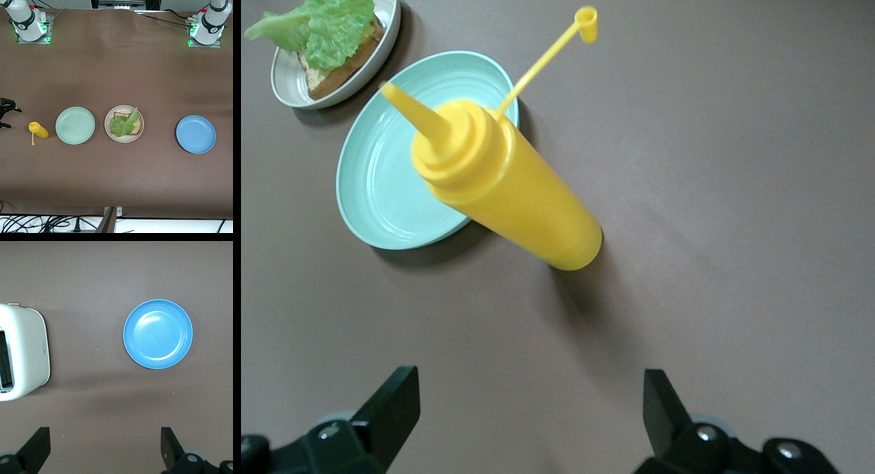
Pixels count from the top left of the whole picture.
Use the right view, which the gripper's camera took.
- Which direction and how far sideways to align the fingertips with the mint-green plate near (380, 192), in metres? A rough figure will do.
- From here, 0.16 metres left.
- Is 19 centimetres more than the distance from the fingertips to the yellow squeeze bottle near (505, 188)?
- Yes.
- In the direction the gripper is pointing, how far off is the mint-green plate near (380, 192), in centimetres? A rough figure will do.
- About 22 centimetres, forward only.
